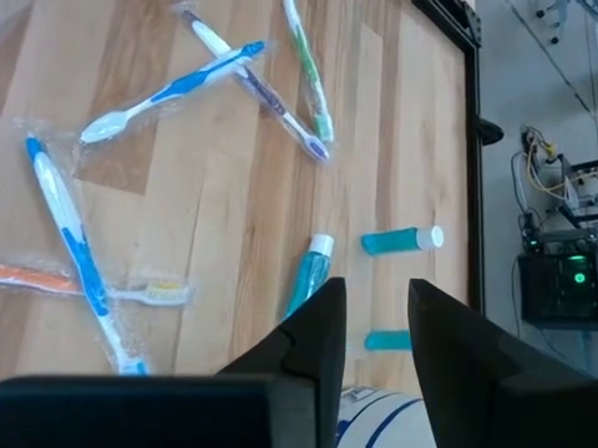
The small blue bottle at pixel column 415, row 238 is located 32 cm from the end effector's fingertips.
